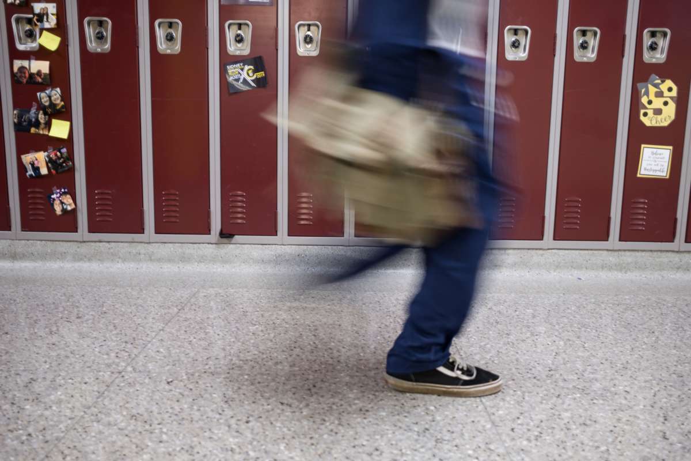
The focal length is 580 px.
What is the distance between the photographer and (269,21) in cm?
346

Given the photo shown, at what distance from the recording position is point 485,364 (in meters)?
2.07

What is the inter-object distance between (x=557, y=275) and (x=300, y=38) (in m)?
2.11

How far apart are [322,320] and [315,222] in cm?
118

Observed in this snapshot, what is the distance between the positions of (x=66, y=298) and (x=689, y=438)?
259 cm

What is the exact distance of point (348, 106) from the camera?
1.44 m

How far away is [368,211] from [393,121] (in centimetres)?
24

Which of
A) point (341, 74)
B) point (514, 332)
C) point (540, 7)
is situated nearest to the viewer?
point (341, 74)

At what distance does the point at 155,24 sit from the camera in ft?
11.4

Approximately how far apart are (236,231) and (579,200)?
217 centimetres

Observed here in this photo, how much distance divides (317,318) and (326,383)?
0.68m

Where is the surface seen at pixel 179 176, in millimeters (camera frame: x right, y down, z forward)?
(-1043, -341, 3613)

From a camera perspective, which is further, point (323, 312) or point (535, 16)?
point (535, 16)

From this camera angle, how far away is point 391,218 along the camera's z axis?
1.48 meters

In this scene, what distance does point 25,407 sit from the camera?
1697 mm

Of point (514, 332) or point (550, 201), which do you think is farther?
point (550, 201)

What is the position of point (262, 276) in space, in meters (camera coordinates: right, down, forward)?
(-0.49, 0.27, 3.41)

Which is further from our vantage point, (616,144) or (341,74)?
(616,144)

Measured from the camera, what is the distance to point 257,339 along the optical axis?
2291 millimetres

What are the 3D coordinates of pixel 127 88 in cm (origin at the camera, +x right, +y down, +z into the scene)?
(-134, -87, 353)

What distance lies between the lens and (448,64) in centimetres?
149

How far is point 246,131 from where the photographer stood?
3564mm

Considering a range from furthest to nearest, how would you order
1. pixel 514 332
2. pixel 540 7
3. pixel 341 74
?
pixel 540 7 > pixel 514 332 > pixel 341 74
